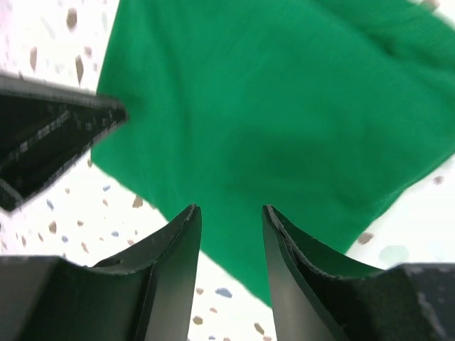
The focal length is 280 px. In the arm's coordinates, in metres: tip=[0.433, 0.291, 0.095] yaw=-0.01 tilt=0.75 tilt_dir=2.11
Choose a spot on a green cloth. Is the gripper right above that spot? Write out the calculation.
Green cloth: at (310, 108)
Going straight down, the gripper lands at: (264, 183)
Offset right in the picture ≈ 0.029 m
Offset up in the picture ≈ 0.051 m
Picture right, in the arm's axes = (cos(yaw), sin(yaw)) = (cos(-0.01), sin(-0.01)) = (1.000, -0.010)
Picture up, in the arm's axes = (-sin(yaw), cos(yaw)) = (0.010, 1.000)
Move = offset right × picture right + offset up × picture up = 0.029 × (1.000, -0.010) + 0.051 × (0.010, 1.000) = (0.030, 0.051) m
New position = tip + move = (0.433, 0.291) + (0.030, 0.051) = (0.463, 0.342) m
Length of the move = √(0.030² + 0.051²) = 0.059 m
Lined up (within 0.02 m)? 0.059 ≥ 0.02, so no
